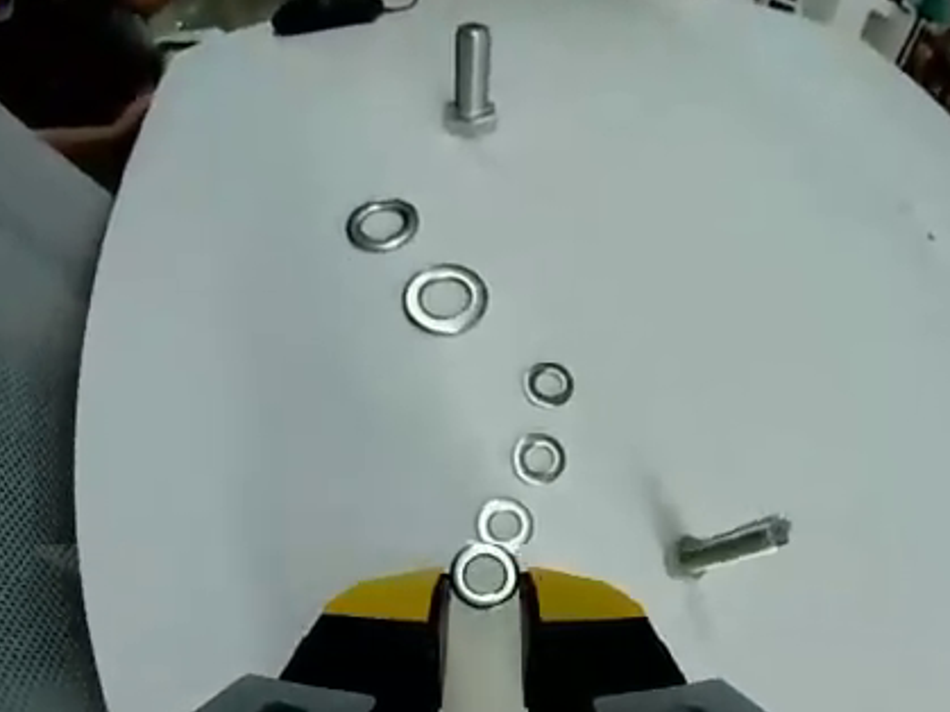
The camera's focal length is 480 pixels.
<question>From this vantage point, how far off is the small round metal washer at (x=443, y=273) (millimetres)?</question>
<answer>216 mm.</answer>
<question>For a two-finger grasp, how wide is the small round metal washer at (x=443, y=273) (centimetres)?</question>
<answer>Something like 3.6 cm.</answer>
